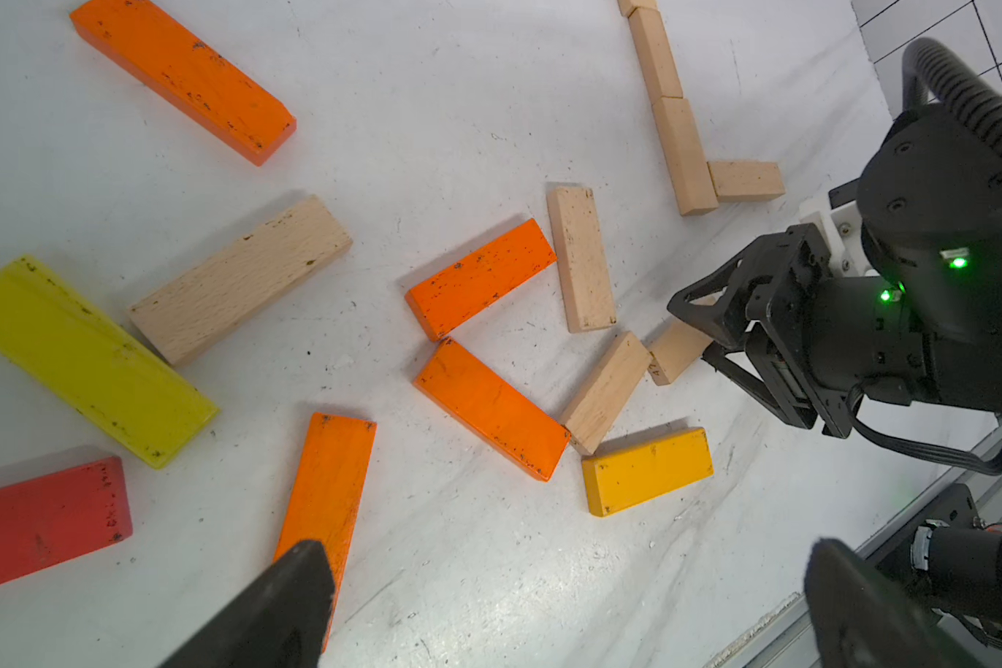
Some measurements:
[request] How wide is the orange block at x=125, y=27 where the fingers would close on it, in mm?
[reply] roughly 31mm
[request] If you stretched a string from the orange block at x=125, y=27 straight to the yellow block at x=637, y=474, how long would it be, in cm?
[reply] approx 33.4cm
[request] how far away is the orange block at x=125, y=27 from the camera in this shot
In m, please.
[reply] Its depth is about 0.221m.
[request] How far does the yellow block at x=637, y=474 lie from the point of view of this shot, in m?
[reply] Around 0.297m.
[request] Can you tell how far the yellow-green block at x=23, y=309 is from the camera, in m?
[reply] Approximately 0.184m.
